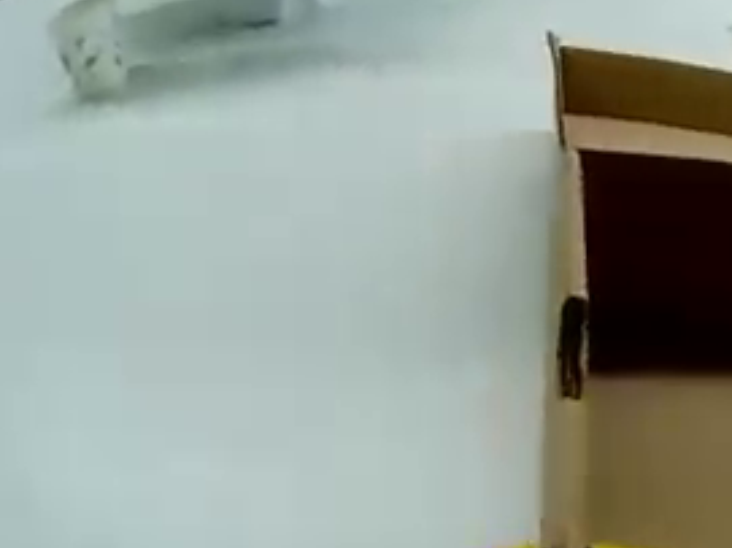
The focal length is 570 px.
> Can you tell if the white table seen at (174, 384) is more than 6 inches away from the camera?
yes
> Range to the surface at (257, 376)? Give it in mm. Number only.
241
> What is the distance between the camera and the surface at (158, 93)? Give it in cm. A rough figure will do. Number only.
44
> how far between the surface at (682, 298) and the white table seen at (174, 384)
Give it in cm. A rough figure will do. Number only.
22
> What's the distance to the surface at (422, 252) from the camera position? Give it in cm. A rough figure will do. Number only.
27
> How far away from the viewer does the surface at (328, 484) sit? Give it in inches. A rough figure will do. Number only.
8
